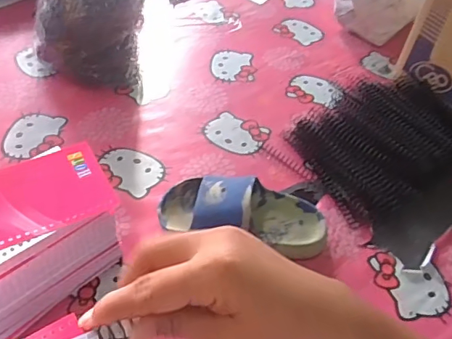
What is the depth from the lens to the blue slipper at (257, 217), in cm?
51.2
